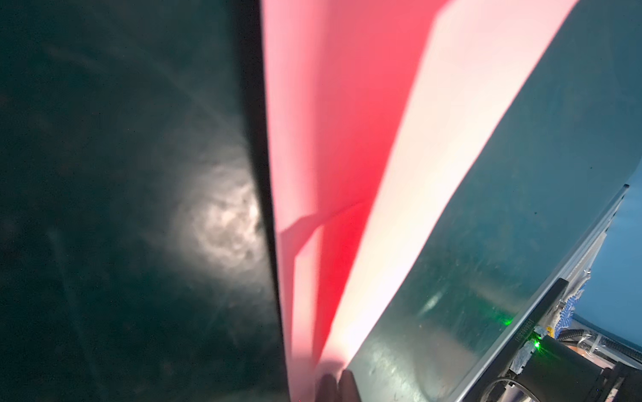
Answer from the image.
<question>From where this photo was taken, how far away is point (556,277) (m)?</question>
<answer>0.303 m</answer>
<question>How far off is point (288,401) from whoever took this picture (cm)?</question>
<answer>8.5 cm</answer>
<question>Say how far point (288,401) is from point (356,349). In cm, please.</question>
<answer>2.6 cm</answer>
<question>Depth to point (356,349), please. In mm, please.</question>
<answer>96 mm</answer>
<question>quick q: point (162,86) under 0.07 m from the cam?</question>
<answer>yep</answer>
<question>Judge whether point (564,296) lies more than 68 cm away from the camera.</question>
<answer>nope</answer>
